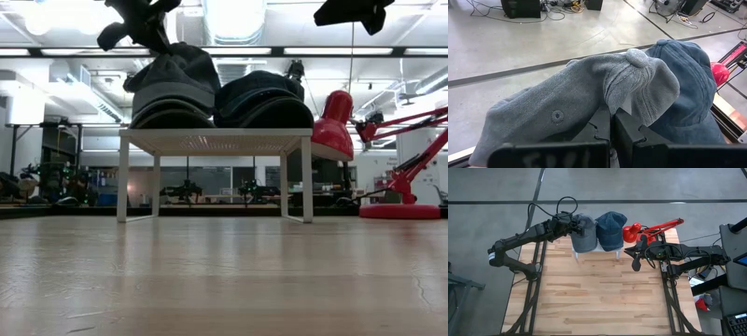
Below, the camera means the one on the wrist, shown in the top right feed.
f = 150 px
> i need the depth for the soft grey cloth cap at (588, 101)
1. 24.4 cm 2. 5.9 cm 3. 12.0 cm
3
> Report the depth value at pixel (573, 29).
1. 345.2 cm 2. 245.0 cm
2
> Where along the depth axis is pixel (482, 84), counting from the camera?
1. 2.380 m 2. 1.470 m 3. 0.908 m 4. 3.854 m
2
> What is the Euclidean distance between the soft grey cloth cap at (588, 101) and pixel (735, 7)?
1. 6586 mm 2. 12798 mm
1
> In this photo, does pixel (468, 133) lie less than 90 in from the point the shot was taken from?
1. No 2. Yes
2
